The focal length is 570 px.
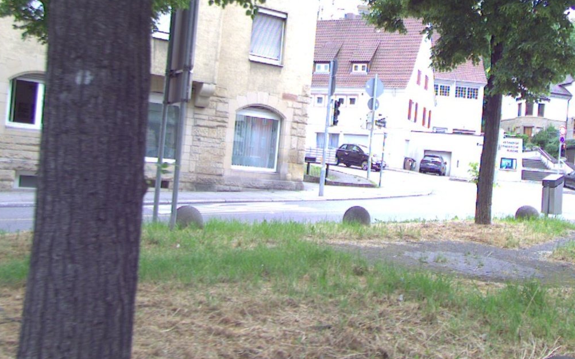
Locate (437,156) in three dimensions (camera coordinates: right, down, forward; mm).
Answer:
(11123, -1623, 41461)

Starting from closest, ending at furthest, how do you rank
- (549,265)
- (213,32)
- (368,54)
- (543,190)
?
(549,265) → (543,190) → (213,32) → (368,54)

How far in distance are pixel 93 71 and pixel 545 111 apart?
7213 cm

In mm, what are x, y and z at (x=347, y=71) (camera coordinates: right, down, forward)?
(5097, -8787, 47323)

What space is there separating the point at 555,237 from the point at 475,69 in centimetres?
5768

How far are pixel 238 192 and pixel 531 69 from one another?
998 centimetres

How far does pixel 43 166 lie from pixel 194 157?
52.7ft

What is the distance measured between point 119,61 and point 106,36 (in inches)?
4.5

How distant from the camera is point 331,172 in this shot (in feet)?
87.0

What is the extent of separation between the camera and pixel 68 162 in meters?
2.39

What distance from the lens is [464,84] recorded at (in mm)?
61566

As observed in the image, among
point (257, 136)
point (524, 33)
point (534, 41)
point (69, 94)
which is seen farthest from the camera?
point (257, 136)

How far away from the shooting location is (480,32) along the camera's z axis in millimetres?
9372

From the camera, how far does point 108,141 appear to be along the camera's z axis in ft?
8.08

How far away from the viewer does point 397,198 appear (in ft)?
54.7

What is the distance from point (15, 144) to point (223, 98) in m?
6.22

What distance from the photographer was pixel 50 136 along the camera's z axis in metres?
2.39

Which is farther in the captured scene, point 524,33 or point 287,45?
point 287,45

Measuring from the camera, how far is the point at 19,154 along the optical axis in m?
16.0

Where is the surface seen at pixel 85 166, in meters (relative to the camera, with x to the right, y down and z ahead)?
(-0.86, -0.06, 2.46)

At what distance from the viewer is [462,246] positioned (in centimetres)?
770

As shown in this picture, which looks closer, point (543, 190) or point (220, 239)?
point (220, 239)

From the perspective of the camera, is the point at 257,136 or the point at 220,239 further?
the point at 257,136
